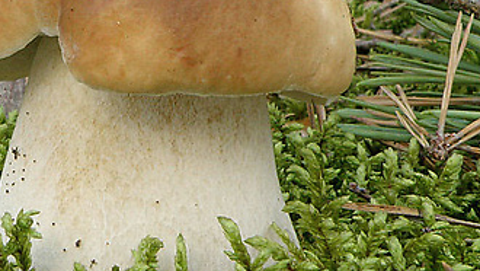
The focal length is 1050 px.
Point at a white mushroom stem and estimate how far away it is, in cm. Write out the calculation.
Pixel: (136, 175)
Endpoints: (5, 163), (281, 193)
Apparent span = sqrt((281 - 5)^2 + (193 - 163)^2) = 278 px
Real span ≈ 5.6 cm
Distance from the camera = focal length * real span / apparent span = 1050 * 5.6 / 278 = 21.2 cm
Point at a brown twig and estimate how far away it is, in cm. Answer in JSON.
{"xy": [445, 219], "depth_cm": 23.2}
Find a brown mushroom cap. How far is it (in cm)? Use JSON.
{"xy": [152, 5], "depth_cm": 18.7}
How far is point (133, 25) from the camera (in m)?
0.187
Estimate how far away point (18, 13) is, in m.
0.203
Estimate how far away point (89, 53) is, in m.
0.190
